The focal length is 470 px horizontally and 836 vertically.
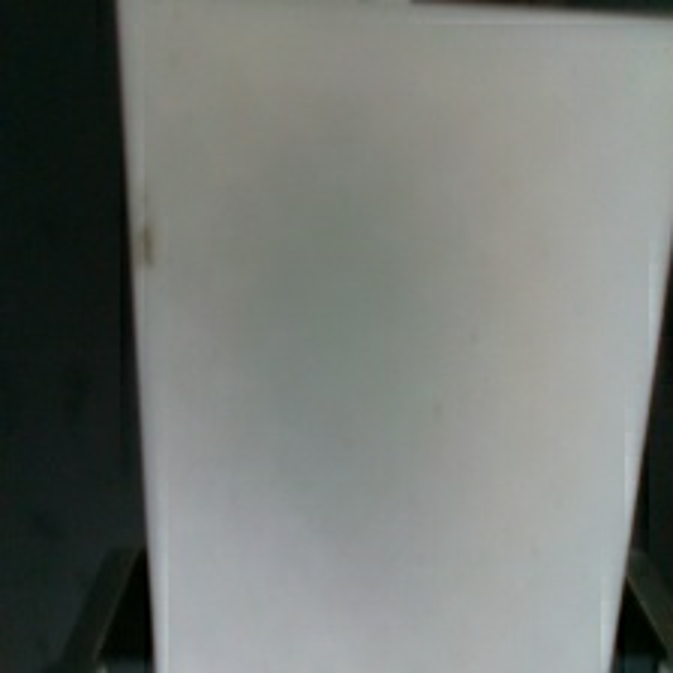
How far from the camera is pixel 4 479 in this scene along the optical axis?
230 mm

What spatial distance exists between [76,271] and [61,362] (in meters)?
0.026

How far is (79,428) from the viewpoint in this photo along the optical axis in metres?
0.230

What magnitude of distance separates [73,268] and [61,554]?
8.3 cm

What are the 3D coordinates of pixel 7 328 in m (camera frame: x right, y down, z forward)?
(-0.154, -0.001, 0.219)

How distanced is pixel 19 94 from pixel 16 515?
0.114 meters

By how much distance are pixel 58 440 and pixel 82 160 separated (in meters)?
0.077

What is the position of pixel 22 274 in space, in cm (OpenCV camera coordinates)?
(-14.5, -1.4, 21.6)

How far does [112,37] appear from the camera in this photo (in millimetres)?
207

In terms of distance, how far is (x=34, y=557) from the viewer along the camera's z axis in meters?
0.237

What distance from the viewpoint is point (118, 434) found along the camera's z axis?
232 millimetres

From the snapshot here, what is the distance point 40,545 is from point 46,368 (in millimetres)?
53

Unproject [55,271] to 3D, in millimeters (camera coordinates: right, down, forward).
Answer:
(-131, -15, 218)

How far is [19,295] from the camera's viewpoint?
8.56 inches

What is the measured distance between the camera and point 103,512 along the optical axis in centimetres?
23.7

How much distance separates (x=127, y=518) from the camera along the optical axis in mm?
239

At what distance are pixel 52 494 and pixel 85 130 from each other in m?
0.101

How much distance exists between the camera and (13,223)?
0.699 ft
